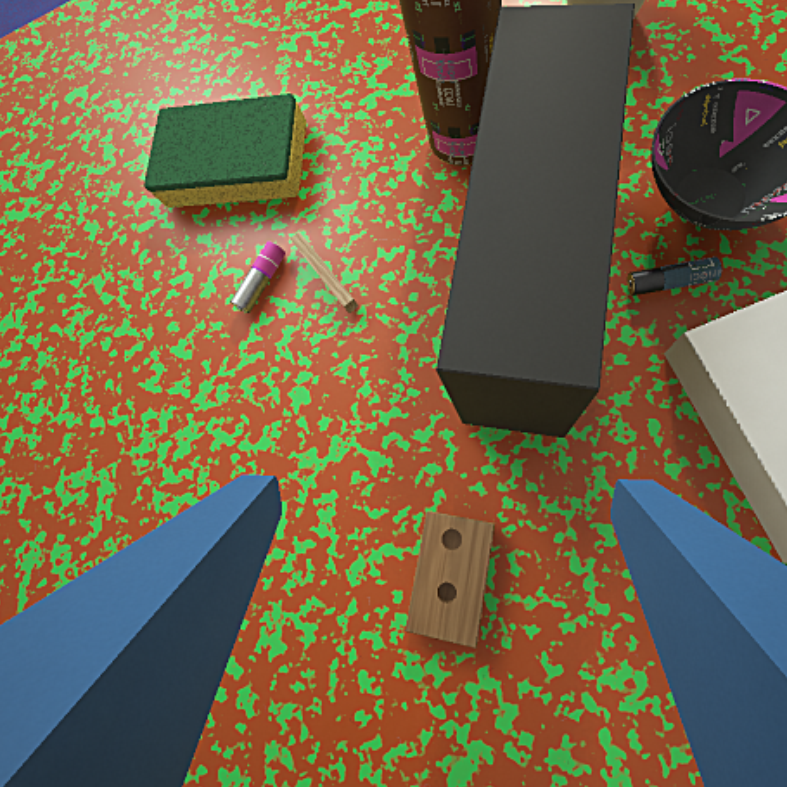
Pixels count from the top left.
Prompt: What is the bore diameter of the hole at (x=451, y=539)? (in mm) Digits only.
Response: 11

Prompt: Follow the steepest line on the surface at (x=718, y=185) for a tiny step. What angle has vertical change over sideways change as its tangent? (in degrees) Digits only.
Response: 0

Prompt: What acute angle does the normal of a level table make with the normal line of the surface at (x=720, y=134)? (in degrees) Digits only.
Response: 53

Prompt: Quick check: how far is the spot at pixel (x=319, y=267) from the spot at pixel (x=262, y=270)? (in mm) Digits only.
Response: 40

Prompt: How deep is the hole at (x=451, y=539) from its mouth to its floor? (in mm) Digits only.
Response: 6

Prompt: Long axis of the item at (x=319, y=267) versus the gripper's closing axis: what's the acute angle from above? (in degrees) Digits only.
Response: 51

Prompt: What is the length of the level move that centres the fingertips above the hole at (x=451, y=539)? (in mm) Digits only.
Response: 25

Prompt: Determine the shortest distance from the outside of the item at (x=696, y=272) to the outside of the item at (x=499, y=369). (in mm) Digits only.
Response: 27

